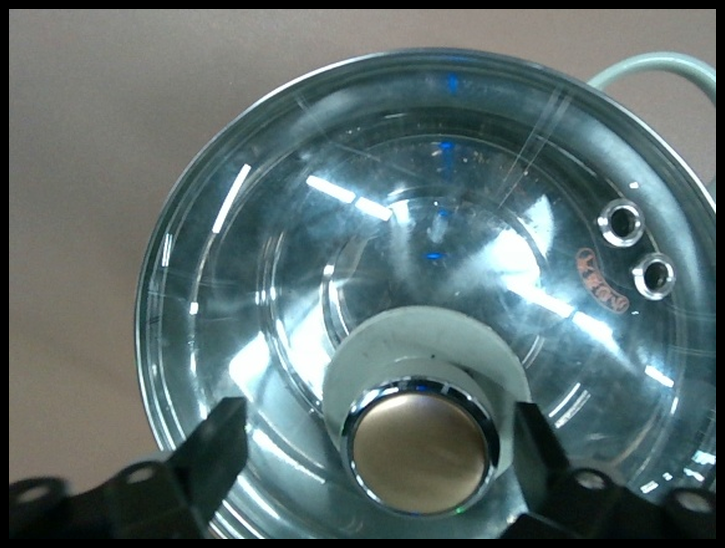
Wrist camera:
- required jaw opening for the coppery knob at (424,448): 45 millimeters
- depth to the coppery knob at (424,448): 143 millimeters
